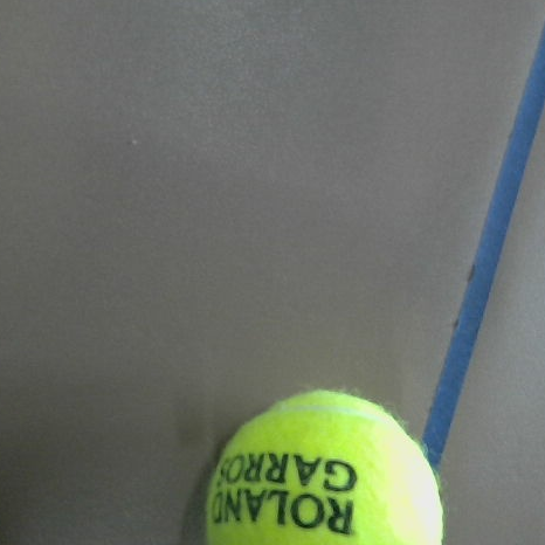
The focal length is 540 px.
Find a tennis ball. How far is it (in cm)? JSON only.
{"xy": [322, 469], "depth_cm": 13.9}
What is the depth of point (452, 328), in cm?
20.8
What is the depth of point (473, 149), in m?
0.208
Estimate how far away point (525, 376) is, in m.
0.216
